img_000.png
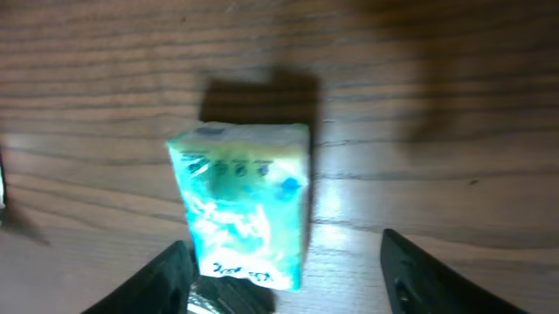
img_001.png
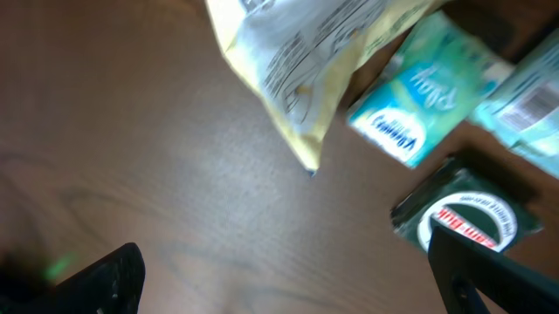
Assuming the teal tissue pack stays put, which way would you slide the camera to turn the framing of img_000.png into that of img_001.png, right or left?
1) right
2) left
2
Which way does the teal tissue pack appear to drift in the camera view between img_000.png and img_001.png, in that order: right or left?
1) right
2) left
1
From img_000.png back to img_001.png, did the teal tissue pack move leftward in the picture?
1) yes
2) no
2
